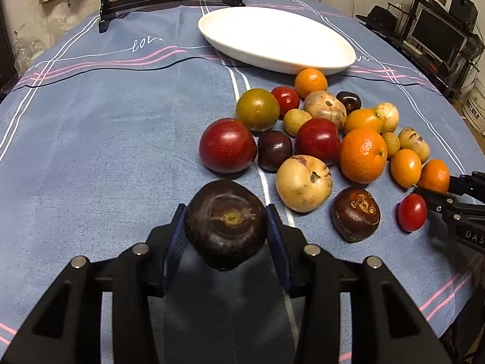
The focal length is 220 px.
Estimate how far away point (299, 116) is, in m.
0.18
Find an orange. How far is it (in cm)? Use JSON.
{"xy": [362, 160], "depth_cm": 13.9}
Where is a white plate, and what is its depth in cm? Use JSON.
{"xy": [275, 40], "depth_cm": 32.1}
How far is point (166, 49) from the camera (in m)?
0.27
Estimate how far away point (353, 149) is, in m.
0.14
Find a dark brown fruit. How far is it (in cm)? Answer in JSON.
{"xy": [226, 218], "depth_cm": 10.3}
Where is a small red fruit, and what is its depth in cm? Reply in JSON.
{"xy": [288, 98], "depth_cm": 19.2}
